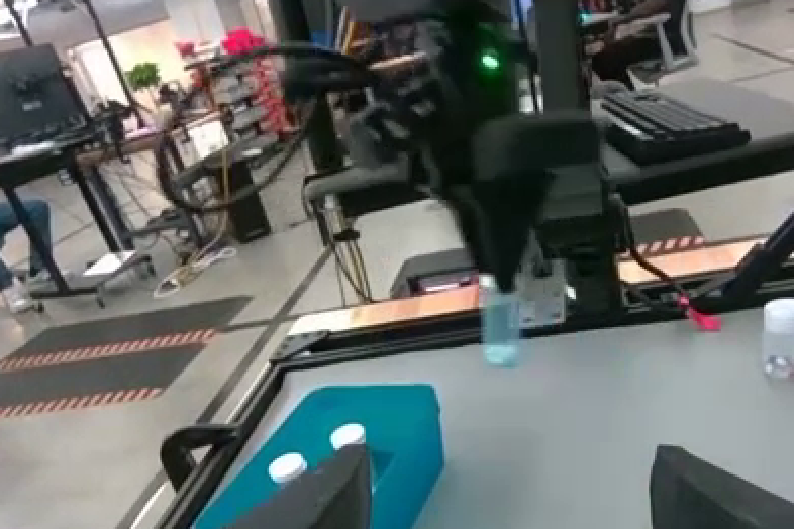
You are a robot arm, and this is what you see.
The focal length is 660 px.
the white cap seen at (277, 467) lateral displacement from the jaws: Left 14.7 cm
jaw tips to the white cap seen at (277, 467) forward along the approach axis: 35.2 cm
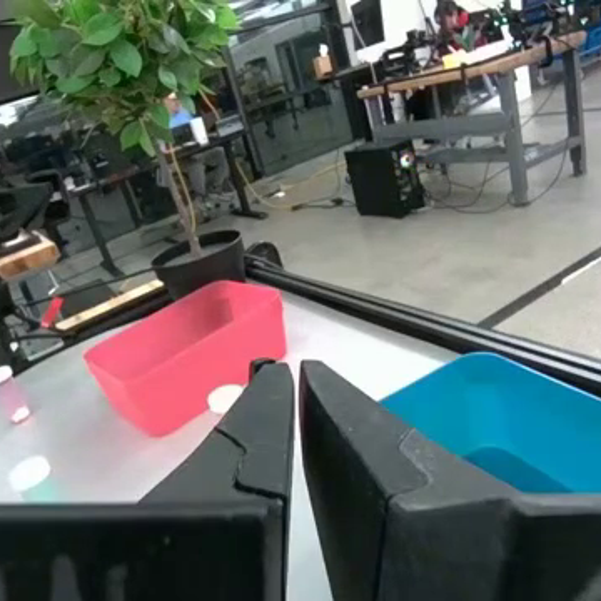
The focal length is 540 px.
the pink bin seen at (212, 348) lateral displacement from the jaws: Left 4.8 cm
jaw tips to the pink bin seen at (212, 348) forward along the approach axis: 34.8 cm
